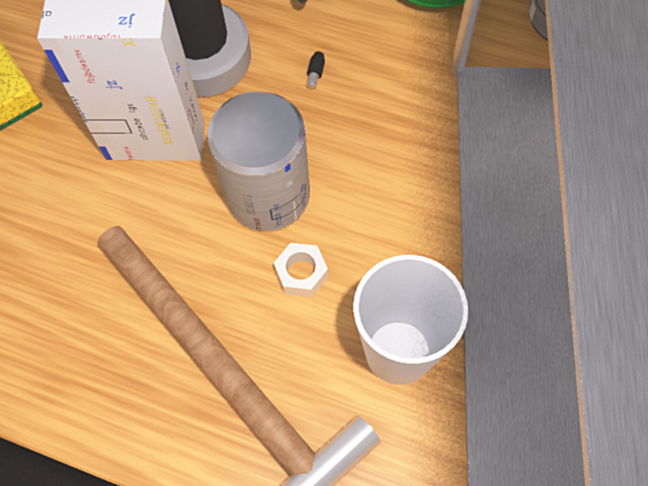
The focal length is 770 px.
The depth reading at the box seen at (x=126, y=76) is 57.4 cm.
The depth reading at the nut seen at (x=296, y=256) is 64.0 cm.
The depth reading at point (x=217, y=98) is 71.8 cm.
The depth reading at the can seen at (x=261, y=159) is 56.5 cm.
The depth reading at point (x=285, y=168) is 57.1 cm.
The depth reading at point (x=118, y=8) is 54.1 cm.
